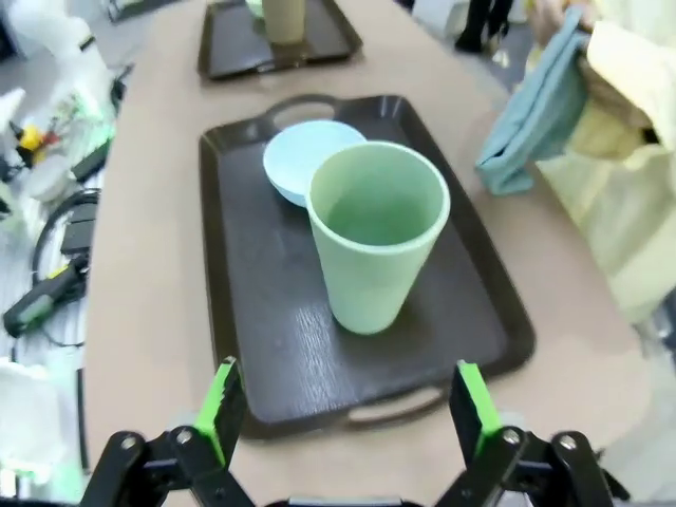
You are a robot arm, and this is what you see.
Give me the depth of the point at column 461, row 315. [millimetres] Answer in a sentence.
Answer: The camera is separated from the point at column 461, row 315 by 358 millimetres.
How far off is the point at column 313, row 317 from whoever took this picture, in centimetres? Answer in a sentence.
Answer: The z-distance from the camera to the point at column 313, row 317 is 35.8 centimetres.
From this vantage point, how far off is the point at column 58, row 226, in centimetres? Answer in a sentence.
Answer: The camera sees the point at column 58, row 226 at a depth of 60.8 centimetres.
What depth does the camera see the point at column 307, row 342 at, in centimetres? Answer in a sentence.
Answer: Seen from the camera, the point at column 307, row 342 lies at a depth of 34.6 centimetres.
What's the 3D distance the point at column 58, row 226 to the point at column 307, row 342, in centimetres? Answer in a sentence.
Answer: As the crow flies, the point at column 58, row 226 to the point at column 307, row 342 is 60.5 centimetres.
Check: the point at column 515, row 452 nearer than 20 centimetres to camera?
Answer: yes
